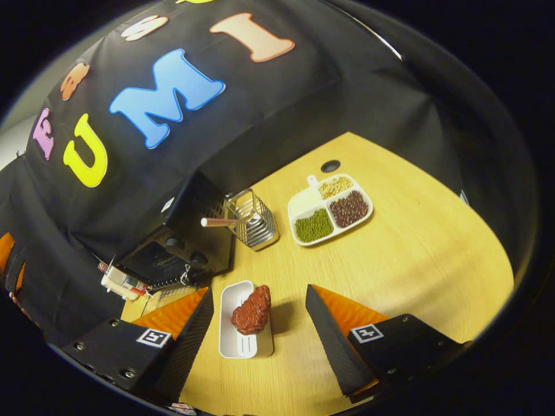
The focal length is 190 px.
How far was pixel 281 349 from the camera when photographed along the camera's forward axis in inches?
7.27

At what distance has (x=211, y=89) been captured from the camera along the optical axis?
0.411 metres

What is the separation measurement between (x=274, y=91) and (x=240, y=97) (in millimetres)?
102

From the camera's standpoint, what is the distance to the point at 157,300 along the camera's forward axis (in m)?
0.425

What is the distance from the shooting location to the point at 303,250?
1.013 ft

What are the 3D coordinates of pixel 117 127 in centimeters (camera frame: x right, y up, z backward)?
(-54.3, 32.9, -39.6)

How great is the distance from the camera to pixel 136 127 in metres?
0.422

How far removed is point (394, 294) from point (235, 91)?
2.045ft

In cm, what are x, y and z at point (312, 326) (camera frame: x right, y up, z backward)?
(5.3, -17.9, -19.7)

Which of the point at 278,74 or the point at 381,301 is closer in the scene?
the point at 381,301

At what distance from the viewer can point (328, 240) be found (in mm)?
295

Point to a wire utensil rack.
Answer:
[252,219]

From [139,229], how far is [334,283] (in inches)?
18.18

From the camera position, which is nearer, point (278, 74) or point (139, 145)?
point (278, 74)

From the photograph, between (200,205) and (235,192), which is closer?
(200,205)

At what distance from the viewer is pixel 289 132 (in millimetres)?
512

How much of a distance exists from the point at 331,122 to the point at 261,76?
26.5cm

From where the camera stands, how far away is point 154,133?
17.85 inches
